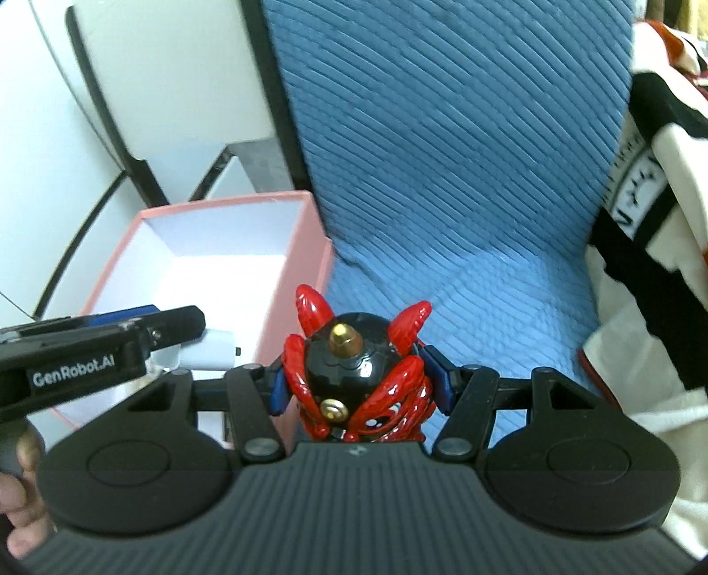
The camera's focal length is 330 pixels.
Between pixel (171, 192) and pixel (548, 391), what's the distance? Use inches. Return JSON.
=> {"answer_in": 33.5}
Is pixel (543, 79) at less than 6 inches from the camera? Return JSON.
=> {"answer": false}
Report the point-to-point distance between pixel (527, 297) and pixel (473, 408). Use inches. Return JSON.
=> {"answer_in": 13.9}
I want the one farther from the camera, pixel (527, 297) or pixel (523, 62). Return JSON.
=> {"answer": "pixel (527, 297)"}
How far is pixel (543, 79) to pixel (523, 62)? Use inches. Return JSON.
=> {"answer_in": 1.0}
Check which of pixel (273, 120) and pixel (473, 408) is farther from the camera. Return JSON.
=> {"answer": "pixel (273, 120)"}
